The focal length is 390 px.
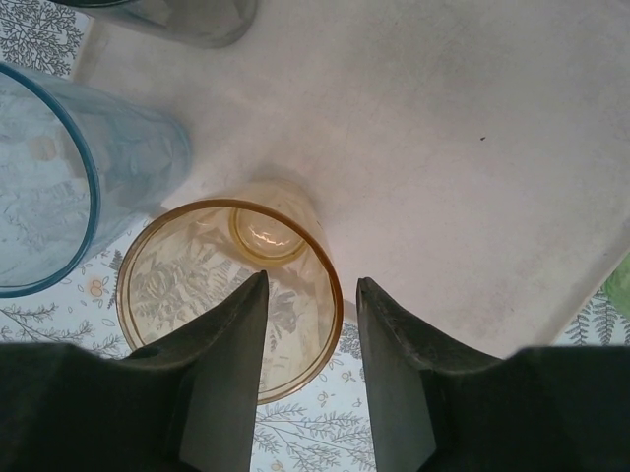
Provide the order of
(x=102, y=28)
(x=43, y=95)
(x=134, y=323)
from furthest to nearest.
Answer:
(x=102, y=28)
(x=134, y=323)
(x=43, y=95)

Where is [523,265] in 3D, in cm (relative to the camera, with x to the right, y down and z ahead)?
(15.1, 2.3, 28.1)

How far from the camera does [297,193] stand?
0.871ft

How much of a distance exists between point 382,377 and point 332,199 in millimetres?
187

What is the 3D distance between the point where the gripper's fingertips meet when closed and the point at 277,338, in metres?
0.027

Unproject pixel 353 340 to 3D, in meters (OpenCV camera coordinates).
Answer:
(0.029, 0.083, 0.303)

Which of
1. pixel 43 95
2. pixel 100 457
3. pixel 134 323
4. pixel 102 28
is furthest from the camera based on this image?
pixel 102 28

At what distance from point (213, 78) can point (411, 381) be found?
0.239 metres

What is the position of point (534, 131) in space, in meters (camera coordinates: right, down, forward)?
(0.145, -0.069, 0.256)

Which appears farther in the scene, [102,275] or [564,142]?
[102,275]

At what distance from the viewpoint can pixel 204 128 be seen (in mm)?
257

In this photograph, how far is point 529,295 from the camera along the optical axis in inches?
11.32

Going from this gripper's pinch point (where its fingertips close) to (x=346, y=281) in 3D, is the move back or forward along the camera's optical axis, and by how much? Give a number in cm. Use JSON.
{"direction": "forward", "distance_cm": 13.8}

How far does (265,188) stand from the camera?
25.3cm

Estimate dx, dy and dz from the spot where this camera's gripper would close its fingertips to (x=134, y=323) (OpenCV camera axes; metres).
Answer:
(-0.067, 0.014, -0.005)

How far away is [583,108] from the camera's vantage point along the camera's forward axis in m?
0.252

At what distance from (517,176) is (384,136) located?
0.316 feet

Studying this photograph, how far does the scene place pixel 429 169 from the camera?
26.4cm

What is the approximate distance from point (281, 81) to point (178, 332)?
20.1cm

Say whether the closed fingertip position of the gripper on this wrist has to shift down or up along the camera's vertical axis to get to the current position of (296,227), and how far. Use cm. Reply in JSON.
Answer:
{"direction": "up", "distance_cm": 2.1}

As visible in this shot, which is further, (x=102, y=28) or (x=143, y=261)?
(x=102, y=28)

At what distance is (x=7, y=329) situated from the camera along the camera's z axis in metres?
0.304

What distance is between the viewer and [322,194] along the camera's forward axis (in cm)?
26.9

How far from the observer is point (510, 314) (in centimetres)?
29.2

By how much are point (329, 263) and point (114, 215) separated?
0.084 meters

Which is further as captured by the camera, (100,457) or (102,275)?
(102,275)

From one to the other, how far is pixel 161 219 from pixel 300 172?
143mm
